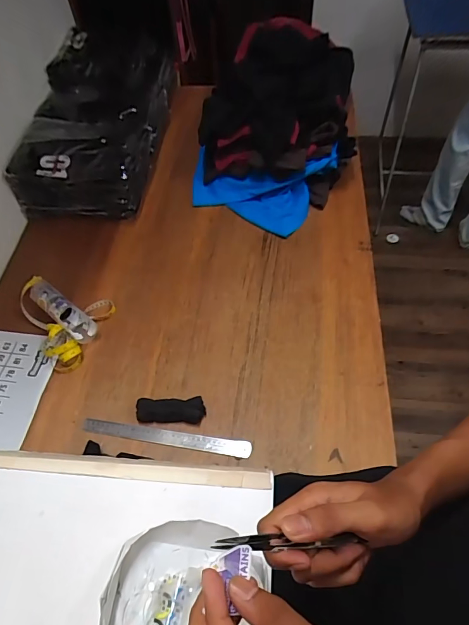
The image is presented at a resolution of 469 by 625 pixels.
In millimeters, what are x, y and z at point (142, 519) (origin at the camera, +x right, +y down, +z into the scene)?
(-122, 276, 480)

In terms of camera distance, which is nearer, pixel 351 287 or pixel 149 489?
pixel 149 489

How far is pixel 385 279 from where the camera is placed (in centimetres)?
206.5

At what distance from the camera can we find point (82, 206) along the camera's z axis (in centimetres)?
109.2

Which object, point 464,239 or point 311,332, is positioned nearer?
point 311,332

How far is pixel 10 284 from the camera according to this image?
3.718ft

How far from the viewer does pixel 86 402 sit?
0.782 m

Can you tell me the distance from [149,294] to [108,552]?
0.602 m

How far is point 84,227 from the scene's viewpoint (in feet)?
3.694

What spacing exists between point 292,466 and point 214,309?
0.405m

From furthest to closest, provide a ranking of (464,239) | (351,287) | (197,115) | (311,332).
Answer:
1. (464,239)
2. (197,115)
3. (351,287)
4. (311,332)

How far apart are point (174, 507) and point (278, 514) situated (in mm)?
279

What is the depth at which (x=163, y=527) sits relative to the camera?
42.9cm

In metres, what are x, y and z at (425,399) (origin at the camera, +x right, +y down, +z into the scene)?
(0.804, 0.380, 1.616)

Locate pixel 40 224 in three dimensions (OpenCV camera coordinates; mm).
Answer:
(-527, -222, 1160)

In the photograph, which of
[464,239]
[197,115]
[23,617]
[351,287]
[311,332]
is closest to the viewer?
[23,617]

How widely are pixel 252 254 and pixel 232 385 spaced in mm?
382

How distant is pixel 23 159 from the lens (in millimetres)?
1068

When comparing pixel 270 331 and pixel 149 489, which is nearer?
pixel 149 489

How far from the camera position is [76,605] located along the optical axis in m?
0.416

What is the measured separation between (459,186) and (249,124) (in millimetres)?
1542

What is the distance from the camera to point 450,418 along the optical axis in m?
1.577

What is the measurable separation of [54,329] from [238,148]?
2.091 feet
